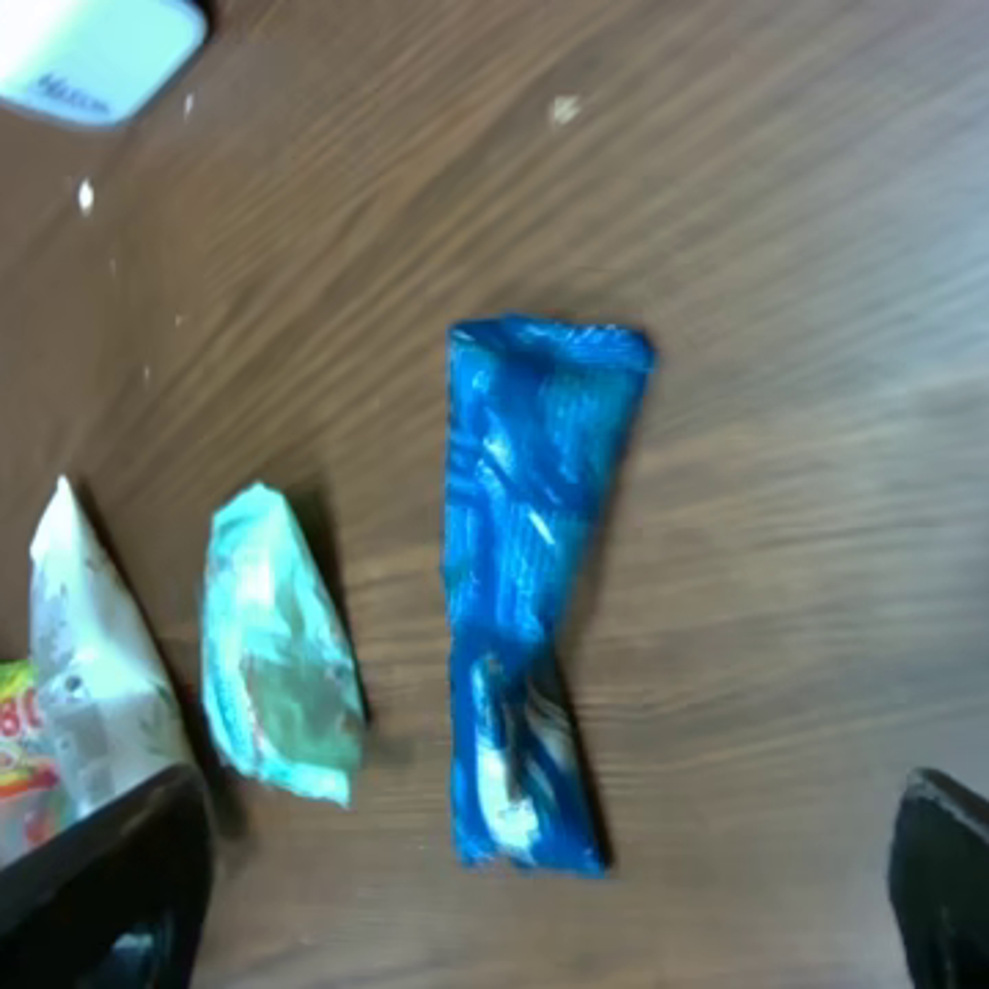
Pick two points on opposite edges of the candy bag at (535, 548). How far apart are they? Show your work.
Real size ≈ 17.6 cm
Edge pixels: (512, 861), (553, 322)
Apparent size = √((553 − 512)² + (861 − 322)²) = 541 px
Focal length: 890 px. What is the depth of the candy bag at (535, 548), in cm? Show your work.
Depth = focal length × real size ÷ apparent size = 890 × 17.6 ÷ 541 = 29.0 cm
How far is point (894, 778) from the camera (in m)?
0.24
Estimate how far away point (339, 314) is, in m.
0.34
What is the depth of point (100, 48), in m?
0.34
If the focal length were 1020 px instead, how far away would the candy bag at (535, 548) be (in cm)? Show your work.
Depth = focal length × real size ÷ apparent size = 1020 × 17.6 ÷ 541 = 33.2 cm
